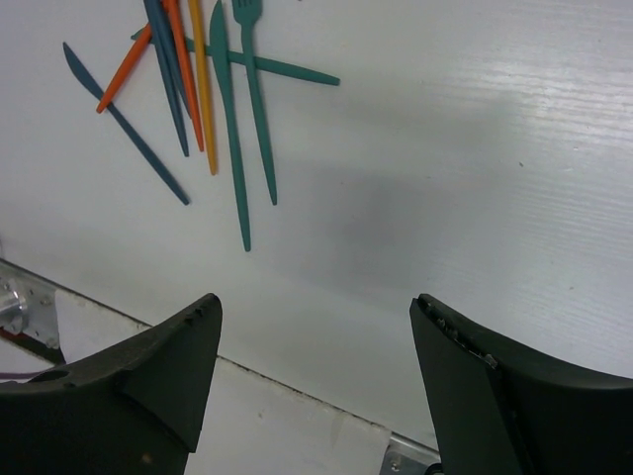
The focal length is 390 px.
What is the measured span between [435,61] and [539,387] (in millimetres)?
222

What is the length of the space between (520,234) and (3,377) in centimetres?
71.5

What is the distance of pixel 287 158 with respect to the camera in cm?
29.4

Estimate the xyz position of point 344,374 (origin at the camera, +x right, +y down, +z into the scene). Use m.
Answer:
(0.020, 0.114, 0.331)

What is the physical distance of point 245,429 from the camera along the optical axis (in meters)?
0.390

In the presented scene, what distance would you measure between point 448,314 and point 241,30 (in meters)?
0.250

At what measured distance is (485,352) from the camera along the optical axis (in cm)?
8.8

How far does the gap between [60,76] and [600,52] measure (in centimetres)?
42.6

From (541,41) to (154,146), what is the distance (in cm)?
29.9

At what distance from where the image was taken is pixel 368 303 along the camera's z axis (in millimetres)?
303

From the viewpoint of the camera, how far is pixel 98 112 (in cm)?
34.2

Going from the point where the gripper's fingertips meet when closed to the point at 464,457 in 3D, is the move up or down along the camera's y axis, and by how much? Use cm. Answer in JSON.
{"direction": "down", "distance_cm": 3.1}

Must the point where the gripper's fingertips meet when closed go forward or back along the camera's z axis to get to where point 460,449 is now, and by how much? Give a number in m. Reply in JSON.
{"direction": "back", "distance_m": 0.050}

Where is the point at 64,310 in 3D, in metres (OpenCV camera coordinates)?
(-0.303, 0.083, 0.455)

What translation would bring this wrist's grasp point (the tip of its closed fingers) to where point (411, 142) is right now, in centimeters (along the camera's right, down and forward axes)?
(6.2, -8.8, 10.7)

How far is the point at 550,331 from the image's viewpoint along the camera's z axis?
25.6 centimetres

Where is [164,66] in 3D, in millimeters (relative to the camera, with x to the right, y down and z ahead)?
(-124, -137, 304)

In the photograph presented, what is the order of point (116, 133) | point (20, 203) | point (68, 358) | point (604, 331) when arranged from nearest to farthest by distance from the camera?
point (604, 331)
point (116, 133)
point (20, 203)
point (68, 358)

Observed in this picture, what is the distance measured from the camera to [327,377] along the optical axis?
13.34 inches

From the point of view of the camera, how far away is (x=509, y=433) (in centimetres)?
7.3

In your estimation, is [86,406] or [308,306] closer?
[86,406]

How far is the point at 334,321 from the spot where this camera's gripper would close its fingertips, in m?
0.176

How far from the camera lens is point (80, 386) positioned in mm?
65

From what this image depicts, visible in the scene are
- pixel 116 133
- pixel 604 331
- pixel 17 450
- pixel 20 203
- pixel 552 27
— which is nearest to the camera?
pixel 17 450

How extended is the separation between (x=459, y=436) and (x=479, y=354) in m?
0.028

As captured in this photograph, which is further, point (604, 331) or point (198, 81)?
point (198, 81)

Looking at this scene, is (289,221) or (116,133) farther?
(116,133)
